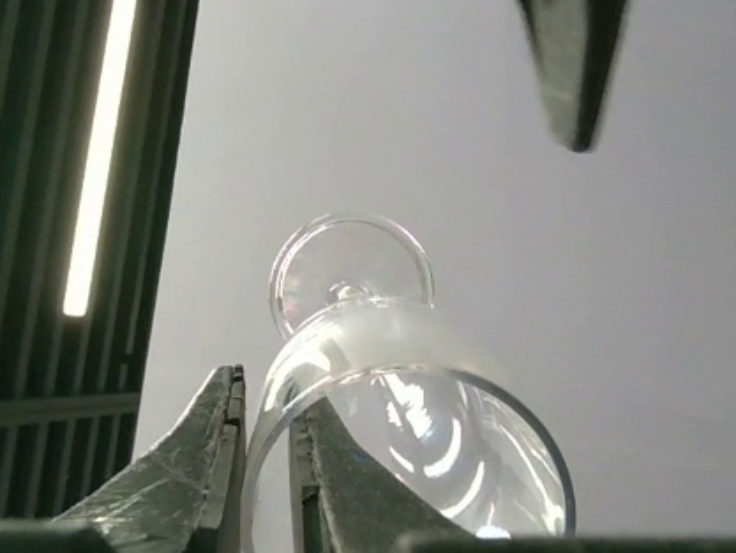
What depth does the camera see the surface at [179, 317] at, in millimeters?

848

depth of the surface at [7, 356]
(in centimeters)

322.8

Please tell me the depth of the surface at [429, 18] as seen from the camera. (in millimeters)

812

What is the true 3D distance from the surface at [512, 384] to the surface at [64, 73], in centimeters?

318.0

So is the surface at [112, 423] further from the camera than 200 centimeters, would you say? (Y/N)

Y

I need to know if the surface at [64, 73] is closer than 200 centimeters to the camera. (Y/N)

N

